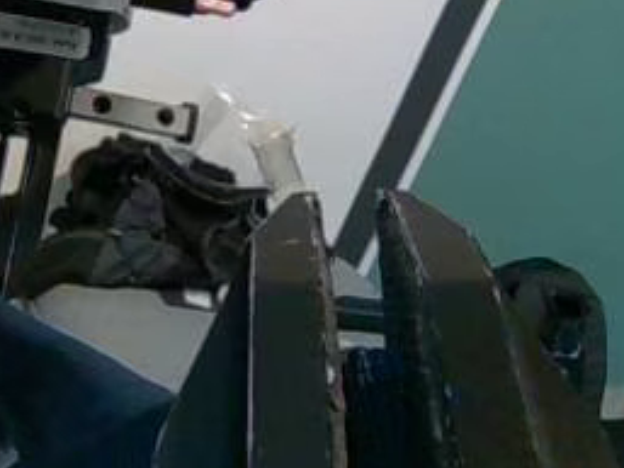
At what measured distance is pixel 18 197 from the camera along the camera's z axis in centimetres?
29.9

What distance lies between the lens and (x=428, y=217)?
97 millimetres

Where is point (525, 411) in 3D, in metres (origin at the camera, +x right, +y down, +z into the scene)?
(0.015, 0.012, 0.073)

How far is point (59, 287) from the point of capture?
1.044 metres

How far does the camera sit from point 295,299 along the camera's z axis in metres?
0.083

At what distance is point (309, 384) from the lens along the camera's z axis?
2.93 inches

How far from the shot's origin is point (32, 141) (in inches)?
11.50

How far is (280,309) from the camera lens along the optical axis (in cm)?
8.1

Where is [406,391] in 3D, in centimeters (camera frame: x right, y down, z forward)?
(0.7, 1.2, 7.7)

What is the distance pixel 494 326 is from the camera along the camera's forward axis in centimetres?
7.9

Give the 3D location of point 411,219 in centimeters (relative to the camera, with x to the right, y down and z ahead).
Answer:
(0.9, -0.2, 9.6)

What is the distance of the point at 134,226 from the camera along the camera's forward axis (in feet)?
3.518
